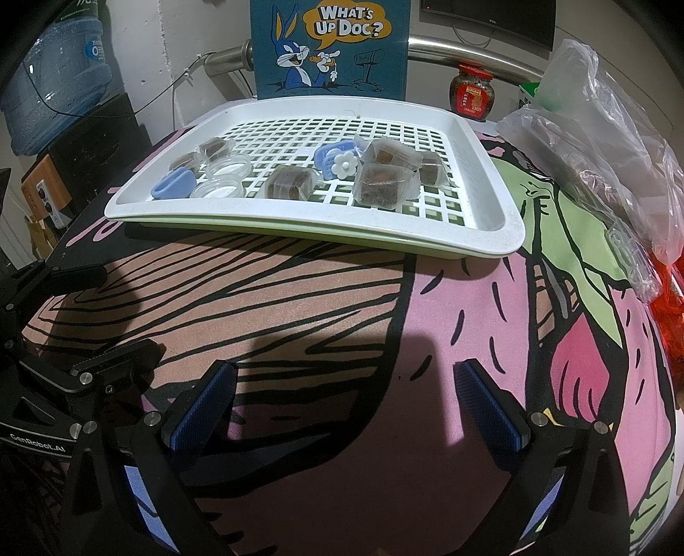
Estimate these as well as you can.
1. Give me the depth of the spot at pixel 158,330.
0.123 m
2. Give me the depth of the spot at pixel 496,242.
0.113 m
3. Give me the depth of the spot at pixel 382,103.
0.260 m
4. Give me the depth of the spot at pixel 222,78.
0.438 m
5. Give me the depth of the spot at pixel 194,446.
0.063 m
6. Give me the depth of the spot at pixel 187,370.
0.111 m
